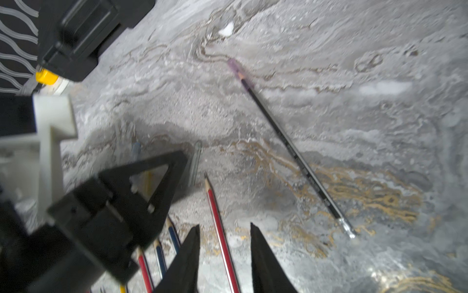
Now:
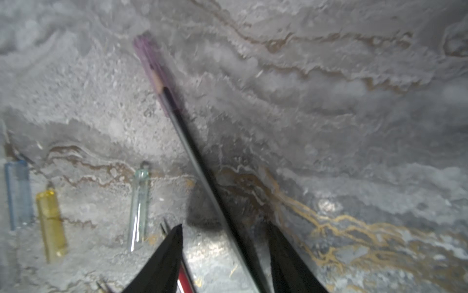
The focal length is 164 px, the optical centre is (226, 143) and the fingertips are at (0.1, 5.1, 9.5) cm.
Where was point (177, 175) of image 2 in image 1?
[215, 146]
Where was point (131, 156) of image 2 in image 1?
[192, 137]
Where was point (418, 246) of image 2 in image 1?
[361, 181]
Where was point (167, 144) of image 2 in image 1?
[212, 130]
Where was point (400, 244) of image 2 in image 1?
[349, 180]
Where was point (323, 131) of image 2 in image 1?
[294, 116]
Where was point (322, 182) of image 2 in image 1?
[296, 144]
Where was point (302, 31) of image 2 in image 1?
[281, 70]
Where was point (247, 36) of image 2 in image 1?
[254, 75]
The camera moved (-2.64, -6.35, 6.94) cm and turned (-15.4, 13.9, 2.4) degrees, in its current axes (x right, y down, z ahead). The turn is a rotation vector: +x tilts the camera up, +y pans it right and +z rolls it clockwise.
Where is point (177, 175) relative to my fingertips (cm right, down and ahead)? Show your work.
Match in image 1: (215, 146)
Lens distortion: small
Corrected for the turn = (215, 146) rotated by (15.4, -13.9, -2.4) degrees = (171, 101)
Parallax in y = 101 - 175 = -74 px
Pixels from centre = 101 - 143 = -42 px
Depth = (focal length × move down - pixels from centre × move ahead) / parallax = (164 × (-6.35) - (-42) × 6.94) / (-74) = (-1041.4 - (-291.48)) / (-74) = -749.92 / (-74) = 10.1 cm
Right of the camera = (x - centre x) × depth / focal length = (177 - 226) × 10.1 / 164 = -3.0 cm
Down from the camera = (y - centre y) × depth / focal length = (175 - 143) × 10.1 / 164 = 2.0 cm
From the fingertips = (right, down, depth) - fingertips = (-3.0, 2.0, 10.1) - (0.1, 5.1, 9.5) = (-3.1, -3.1, 0.6) cm
Would closing now pinch that exact spot? no
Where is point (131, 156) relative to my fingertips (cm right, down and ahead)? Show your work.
Match in image 1: (192, 137)
Lens distortion: small
Corrected for the turn = (192, 137) rotated by (15.4, -13.9, -2.4) degrees = (143, 91)
Parallax in y = 91 - 156 = -65 px
Pixels from centre = 91 - 143 = -52 px
Depth = (focal length × move down - pixels from centre × move ahead) / parallax = (164 × (-6.35) - (-52) × 6.94) / (-65) = (-1041.4 - (-360.88)) / (-65) = -680.52 / (-65) = 10.5 cm
Right of the camera = (x - centre x) × depth / focal length = (131 - 226) × 10.5 / 164 = -6.1 cm
Down from the camera = (y - centre y) × depth / focal length = (156 - 143) × 10.5 / 164 = 0.8 cm
From the fingertips = (right, down, depth) - fingertips = (-6.1, 0.8, 10.5) - (0.1, 5.1, 9.5) = (-6.2, -4.3, 1.0) cm
Would closing now pinch that exact spot? no
